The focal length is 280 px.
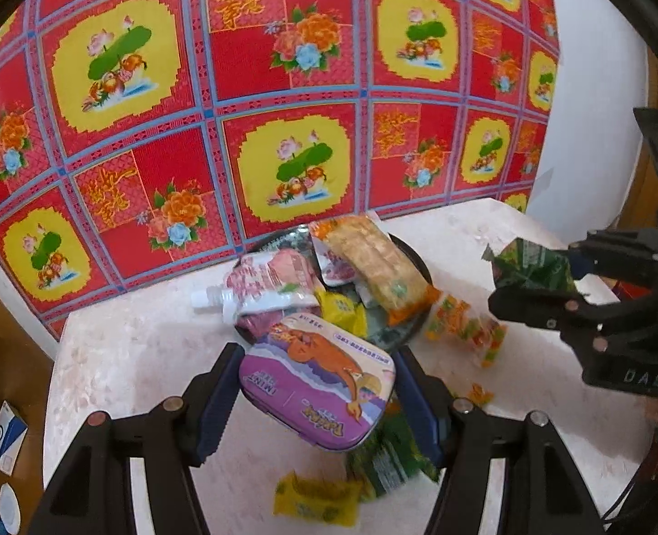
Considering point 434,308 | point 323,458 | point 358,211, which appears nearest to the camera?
point 323,458

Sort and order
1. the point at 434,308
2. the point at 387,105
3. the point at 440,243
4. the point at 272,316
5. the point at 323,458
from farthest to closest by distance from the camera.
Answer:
the point at 440,243 → the point at 387,105 → the point at 434,308 → the point at 272,316 → the point at 323,458

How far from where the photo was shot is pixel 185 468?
4.8cm

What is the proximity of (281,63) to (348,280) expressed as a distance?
0.653ft

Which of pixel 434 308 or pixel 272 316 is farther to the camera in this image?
pixel 434 308

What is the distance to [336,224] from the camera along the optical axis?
0.229m

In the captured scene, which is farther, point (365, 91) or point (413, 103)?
point (413, 103)

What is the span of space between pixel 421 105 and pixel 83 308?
1.472 ft

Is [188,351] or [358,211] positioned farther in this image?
[358,211]

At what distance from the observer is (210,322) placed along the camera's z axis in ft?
0.719

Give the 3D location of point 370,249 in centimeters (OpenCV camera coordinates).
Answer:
(3.2, -1.4, 21.3)

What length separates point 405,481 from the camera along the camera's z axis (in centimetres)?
10.8

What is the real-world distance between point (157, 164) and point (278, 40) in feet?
0.487

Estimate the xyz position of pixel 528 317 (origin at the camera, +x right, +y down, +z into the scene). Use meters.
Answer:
(0.098, 0.023, 0.109)

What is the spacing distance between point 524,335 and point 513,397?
6.5cm

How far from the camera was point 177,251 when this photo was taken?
0.840 ft

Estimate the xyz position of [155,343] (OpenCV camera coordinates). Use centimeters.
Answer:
(-14.9, 6.4, 20.0)

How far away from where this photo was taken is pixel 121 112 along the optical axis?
0.500 feet

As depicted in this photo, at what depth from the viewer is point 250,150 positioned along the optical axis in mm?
229

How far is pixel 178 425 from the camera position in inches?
2.46

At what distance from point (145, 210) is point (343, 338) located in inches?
8.68

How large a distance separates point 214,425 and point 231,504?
3.89 inches

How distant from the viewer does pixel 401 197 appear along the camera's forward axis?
13.27 inches
